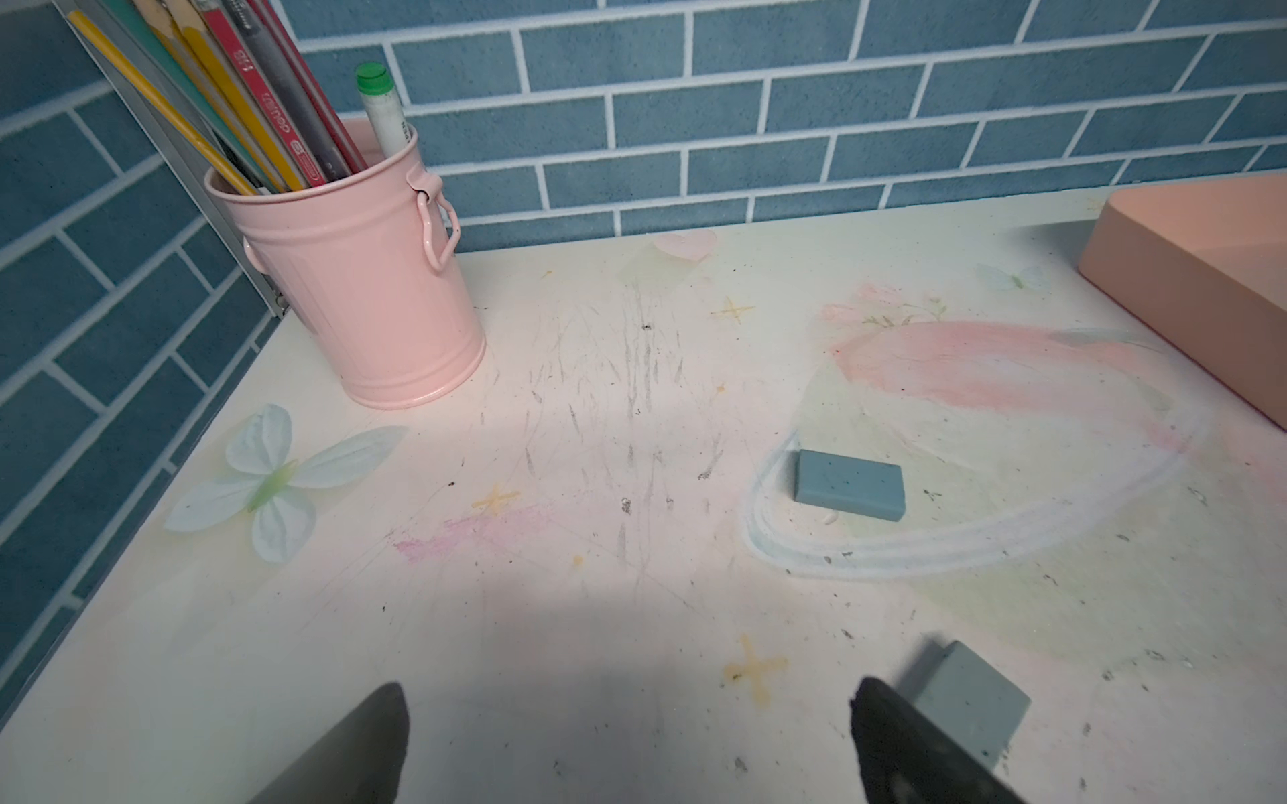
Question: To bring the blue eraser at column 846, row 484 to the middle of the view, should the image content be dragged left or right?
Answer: left

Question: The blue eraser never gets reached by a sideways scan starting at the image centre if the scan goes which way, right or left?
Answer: left

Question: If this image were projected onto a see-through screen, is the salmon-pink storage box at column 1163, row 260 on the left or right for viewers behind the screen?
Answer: left

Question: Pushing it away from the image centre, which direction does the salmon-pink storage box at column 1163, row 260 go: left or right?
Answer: right

